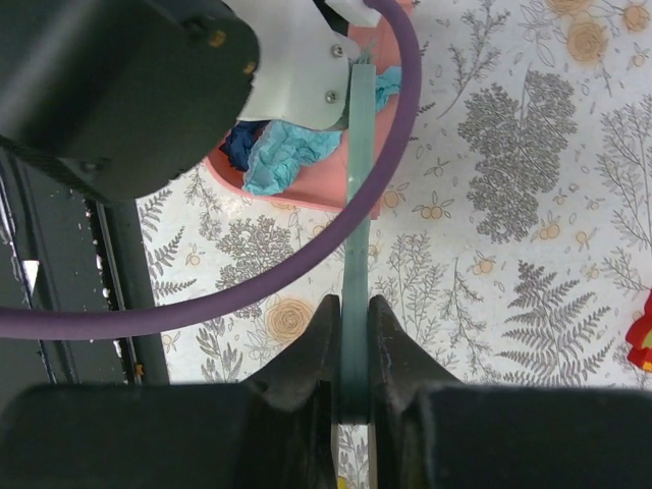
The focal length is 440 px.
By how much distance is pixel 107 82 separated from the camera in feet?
0.268

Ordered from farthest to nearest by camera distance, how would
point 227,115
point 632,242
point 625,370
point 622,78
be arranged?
point 625,370, point 632,242, point 622,78, point 227,115

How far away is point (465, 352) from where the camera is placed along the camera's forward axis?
0.362 m

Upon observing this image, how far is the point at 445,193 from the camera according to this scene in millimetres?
337

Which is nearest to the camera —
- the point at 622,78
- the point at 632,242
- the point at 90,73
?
the point at 90,73

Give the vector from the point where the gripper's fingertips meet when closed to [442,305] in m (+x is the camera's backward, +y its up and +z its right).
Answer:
(-0.206, -0.030, 0.086)

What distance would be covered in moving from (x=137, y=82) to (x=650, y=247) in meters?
0.393

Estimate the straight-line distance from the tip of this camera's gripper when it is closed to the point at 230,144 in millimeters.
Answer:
201

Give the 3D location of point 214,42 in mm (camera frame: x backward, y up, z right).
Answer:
(-96, 43, -24)

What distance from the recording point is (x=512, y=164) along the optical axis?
0.330 metres

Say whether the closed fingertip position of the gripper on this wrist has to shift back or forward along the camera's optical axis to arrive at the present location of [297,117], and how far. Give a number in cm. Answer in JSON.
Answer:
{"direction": "forward", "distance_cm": 3.8}

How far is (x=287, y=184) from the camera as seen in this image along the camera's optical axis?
0.982 ft

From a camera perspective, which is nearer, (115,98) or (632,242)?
(115,98)

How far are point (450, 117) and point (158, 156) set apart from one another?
264 millimetres

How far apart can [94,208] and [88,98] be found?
30.6cm

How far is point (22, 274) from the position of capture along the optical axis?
36.1 cm

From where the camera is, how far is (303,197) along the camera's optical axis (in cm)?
33.4

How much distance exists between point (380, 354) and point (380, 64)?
0.271 metres

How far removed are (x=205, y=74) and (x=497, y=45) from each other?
28.3cm

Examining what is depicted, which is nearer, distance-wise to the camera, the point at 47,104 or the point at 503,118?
the point at 47,104

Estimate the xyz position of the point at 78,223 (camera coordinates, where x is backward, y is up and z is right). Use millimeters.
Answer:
(-354, 16, -190)

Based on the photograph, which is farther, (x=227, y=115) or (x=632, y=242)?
(x=632, y=242)

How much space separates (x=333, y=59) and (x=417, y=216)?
17.6cm

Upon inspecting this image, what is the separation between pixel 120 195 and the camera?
0.114 m

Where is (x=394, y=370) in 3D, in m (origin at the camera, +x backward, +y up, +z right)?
(-0.083, -0.024, 0.013)

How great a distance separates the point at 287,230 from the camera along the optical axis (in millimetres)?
349

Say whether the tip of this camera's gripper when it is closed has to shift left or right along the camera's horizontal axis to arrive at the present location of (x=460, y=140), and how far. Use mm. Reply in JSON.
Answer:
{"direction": "right", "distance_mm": 93}
